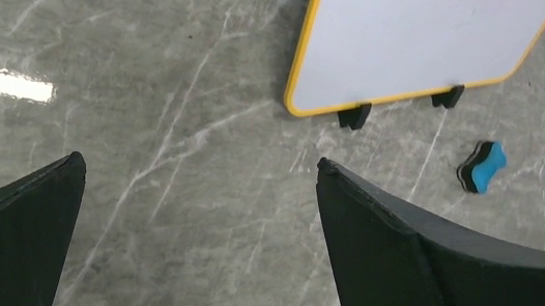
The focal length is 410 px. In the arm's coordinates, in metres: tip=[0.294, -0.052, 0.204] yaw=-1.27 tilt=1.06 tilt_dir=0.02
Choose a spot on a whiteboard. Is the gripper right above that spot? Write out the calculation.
Whiteboard: at (429, 3)
Spot straight below the gripper: (101, 162)
Gap right in the picture ≈ 0.258 m
Gap up in the picture ≈ 0.142 m
Picture right, in the arm's axes = (cos(yaw), sin(yaw)) = (cos(-1.27), sin(-1.27)) = (0.296, -0.955)
Picture up, in the arm's axes = (-sin(yaw), cos(yaw)) = (0.955, 0.296)
Move = gap right · picture right + gap up · picture up = 0.258 · (0.296, -0.955) + 0.142 · (0.955, 0.296) = (0.212, -0.204) m
Target = tip + move = (0.294, -0.052) + (0.212, -0.204) = (0.506, -0.256) m
Length of the move = √(0.212² + (-0.204)²) = 0.294 m
Lined up (within 0.02 m)? 0.294 ≥ 0.02, so no
